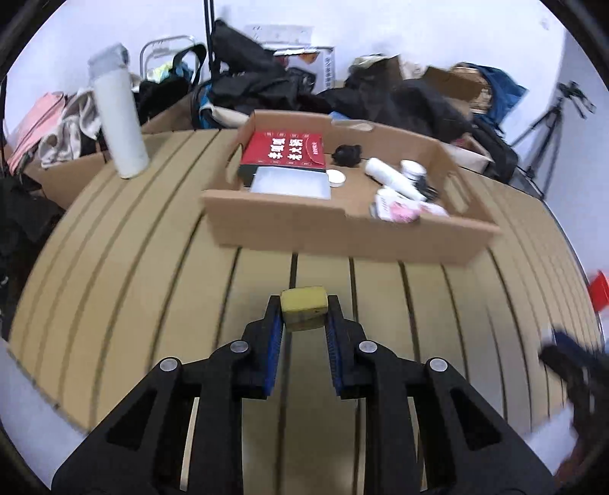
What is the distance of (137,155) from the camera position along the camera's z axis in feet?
0.958

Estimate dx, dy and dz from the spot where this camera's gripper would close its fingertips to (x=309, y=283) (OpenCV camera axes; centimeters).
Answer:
(0.7, 0.1, 8.4)

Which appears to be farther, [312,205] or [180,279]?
[180,279]

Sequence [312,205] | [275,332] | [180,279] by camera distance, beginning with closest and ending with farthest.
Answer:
[275,332]
[312,205]
[180,279]

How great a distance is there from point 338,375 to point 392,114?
460 mm

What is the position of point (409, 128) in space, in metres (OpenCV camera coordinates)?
(0.207, -0.223, 0.378)

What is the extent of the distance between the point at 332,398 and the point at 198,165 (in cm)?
35.2

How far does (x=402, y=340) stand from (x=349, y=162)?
25.4 cm

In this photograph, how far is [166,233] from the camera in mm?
239

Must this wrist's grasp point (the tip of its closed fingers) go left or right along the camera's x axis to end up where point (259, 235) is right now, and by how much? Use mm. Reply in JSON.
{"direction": "left", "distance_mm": 39}

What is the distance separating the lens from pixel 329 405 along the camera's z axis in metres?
0.147

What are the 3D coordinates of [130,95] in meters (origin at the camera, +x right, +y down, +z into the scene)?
(-0.253, -0.220, 0.221)

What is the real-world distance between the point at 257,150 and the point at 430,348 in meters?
0.298

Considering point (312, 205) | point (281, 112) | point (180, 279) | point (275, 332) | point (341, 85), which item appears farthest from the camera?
point (341, 85)

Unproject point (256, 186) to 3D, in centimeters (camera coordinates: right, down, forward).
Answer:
(-4.7, -6.0, 23.1)

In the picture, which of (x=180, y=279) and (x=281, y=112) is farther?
(x=281, y=112)

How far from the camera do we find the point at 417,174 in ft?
1.070

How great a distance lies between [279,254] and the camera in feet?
0.760

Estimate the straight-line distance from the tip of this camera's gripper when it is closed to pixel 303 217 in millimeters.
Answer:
82

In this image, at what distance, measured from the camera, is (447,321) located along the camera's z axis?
19.4 cm

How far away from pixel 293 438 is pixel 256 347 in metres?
0.115

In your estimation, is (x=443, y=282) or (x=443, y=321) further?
(x=443, y=282)

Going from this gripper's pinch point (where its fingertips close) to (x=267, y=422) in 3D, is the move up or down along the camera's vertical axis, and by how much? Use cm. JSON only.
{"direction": "down", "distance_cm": 9.7}

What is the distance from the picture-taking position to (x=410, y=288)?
21.8cm

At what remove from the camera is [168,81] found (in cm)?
44.1

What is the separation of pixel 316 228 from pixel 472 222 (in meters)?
0.159

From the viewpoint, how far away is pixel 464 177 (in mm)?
264
